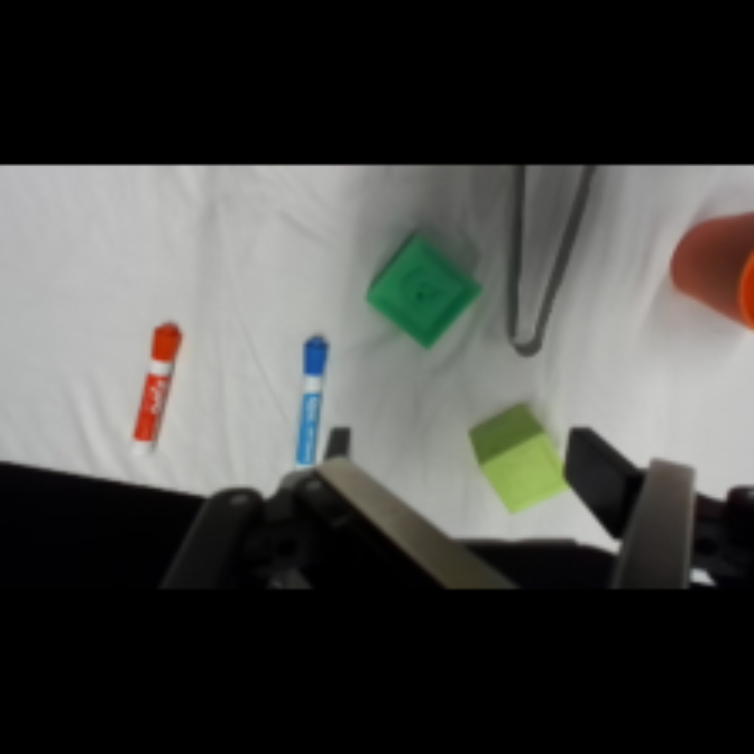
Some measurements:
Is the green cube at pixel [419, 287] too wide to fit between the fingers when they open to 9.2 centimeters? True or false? False.
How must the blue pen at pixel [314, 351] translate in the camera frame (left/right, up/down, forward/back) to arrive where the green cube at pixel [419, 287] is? Right 7.8 centimeters, up 3.9 centimeters, back 5.3 centimeters.
